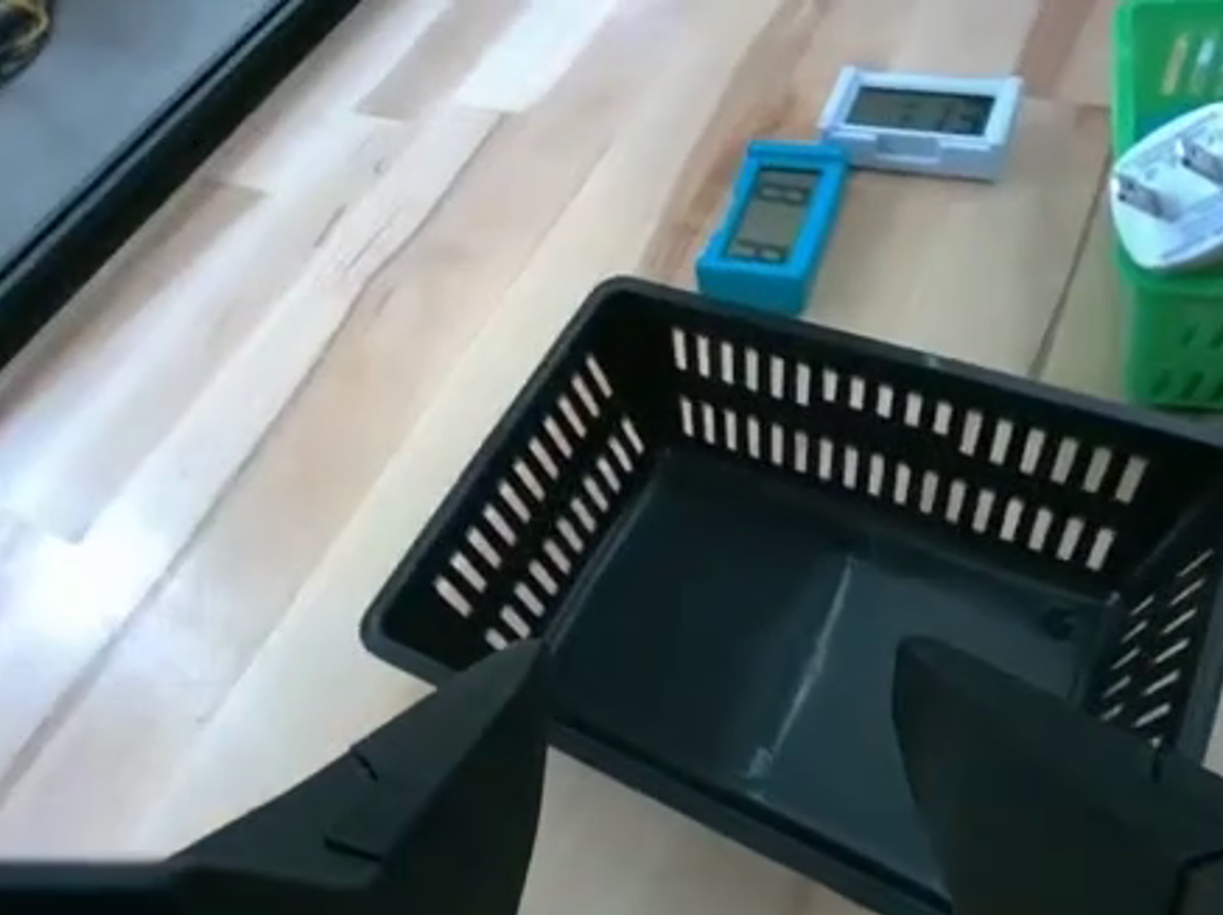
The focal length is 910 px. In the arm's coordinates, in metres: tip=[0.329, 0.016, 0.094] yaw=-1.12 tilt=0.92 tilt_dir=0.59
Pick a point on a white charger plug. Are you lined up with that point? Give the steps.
White charger plug: pixel (1190, 174)
Going straight down, the gripper lands at: (783, 857)
Gap right in the image ≈ 0.097 m
Gap up in the image ≈ 0.114 m
Image right, in the arm's axes = (cos(yaw), sin(yaw)) = (cos(-1.12), sin(-1.12)) = (0.436, -0.900)
Image up, in the arm's axes = (-sin(yaw), cos(yaw)) = (0.900, 0.436)
Move = gap right × image right + gap up × image up = 0.097 × (0.436, -0.900) + 0.114 × (0.900, 0.436) = (0.145, -0.038) m
Goal = tip + move = (0.329, 0.016) + (0.145, -0.038) = (0.474, -0.022) m
Distance to move = √(0.145² + (-0.038)²) = 0.150 m
Lined up (within 0.02 m)? 0.150 ≥ 0.02, so no
